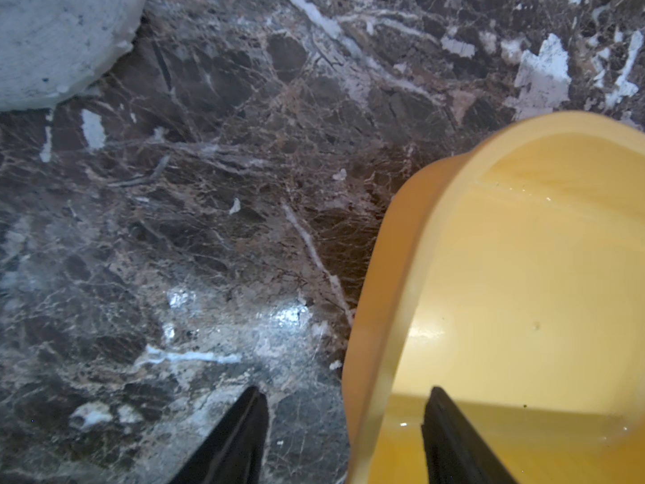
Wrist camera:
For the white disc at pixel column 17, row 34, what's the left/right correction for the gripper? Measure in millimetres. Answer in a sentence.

My estimate is 108 millimeters to the left.

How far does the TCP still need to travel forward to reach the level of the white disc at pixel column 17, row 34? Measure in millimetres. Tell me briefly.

53 millimeters along the approach axis.

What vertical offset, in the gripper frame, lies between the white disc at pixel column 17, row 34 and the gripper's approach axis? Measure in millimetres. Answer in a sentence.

Jog 98 millimeters up.

